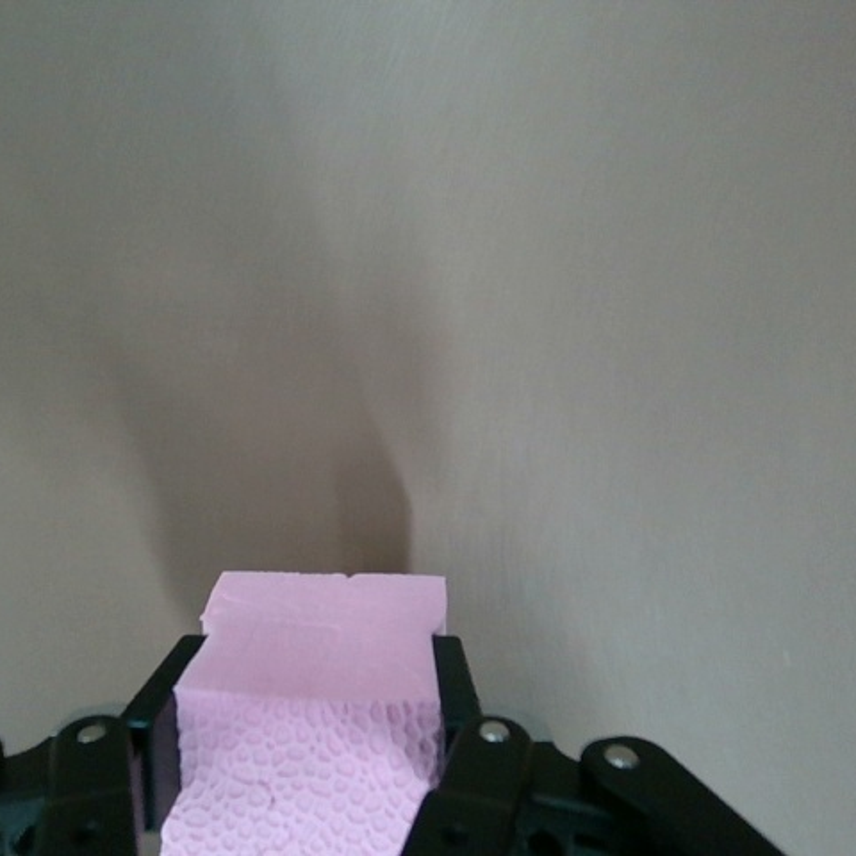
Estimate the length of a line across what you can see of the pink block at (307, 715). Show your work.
Physical span ≈ 4.8 cm
Endpoints: (178, 712), (439, 719)
Span in pixels = sqrt((439 - 178)^2 + (719 - 712)^2) = 261 px
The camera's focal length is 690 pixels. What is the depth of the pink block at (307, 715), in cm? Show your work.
Distance from the camera = focal length * physical span / span in pixels = 690 * 4.8 / 261 = 12.7 cm
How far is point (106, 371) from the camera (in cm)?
20.4
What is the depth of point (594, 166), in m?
0.19
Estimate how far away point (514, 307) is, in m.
0.20
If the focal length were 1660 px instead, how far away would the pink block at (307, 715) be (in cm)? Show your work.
Distance from the camera = focal length * physical span / span in pixels = 1660 * 4.8 / 261 = 30.5 cm
